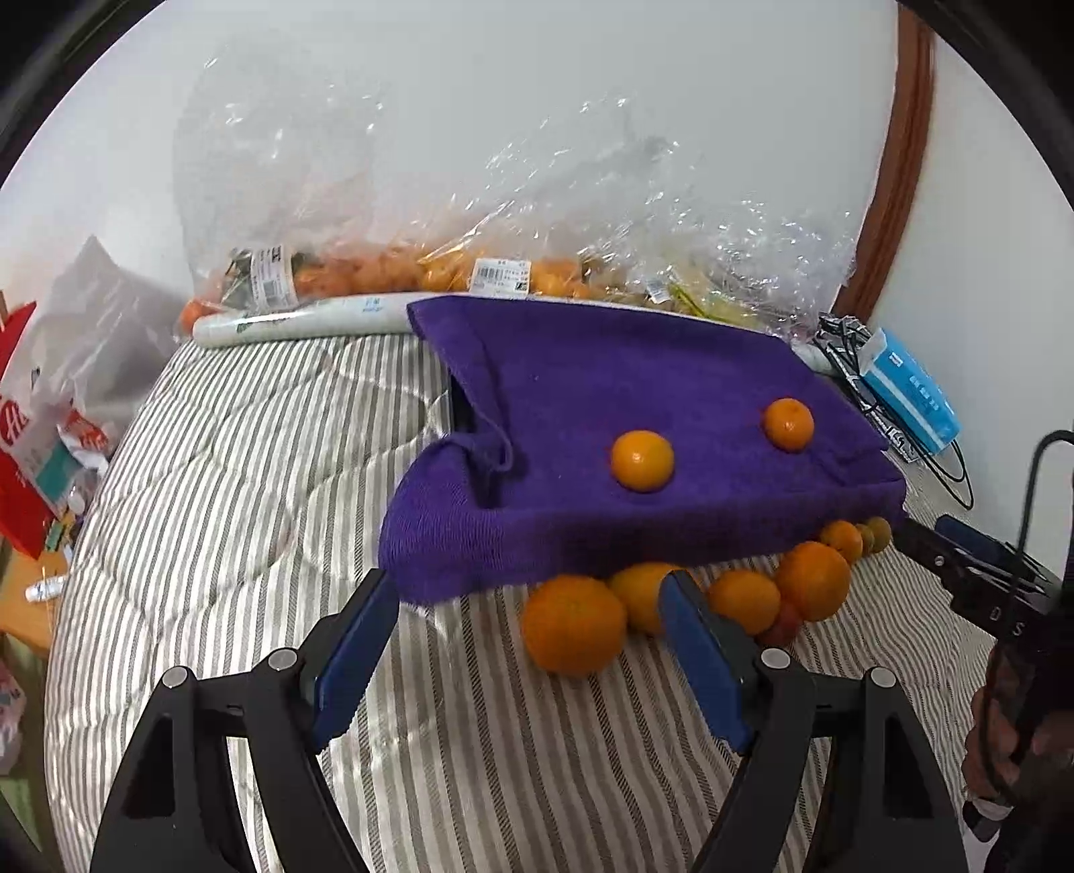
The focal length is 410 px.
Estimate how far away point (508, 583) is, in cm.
17.9
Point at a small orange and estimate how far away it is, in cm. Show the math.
Pixel: (643, 458)
Opposite edges: (642, 430), (642, 491)
Apparent size = 491 - 430 = 61 px
True size ≈ 3.2 cm
Distance from the camera = focal length × true size / apparent size = 410 × 3.2 / 61 = 21.5 cm
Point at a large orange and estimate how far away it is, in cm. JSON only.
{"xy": [811, 574], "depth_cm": 16.4}
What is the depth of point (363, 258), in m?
0.340
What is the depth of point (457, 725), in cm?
13.4
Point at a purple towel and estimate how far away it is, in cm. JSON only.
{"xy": [501, 516], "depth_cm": 16.0}
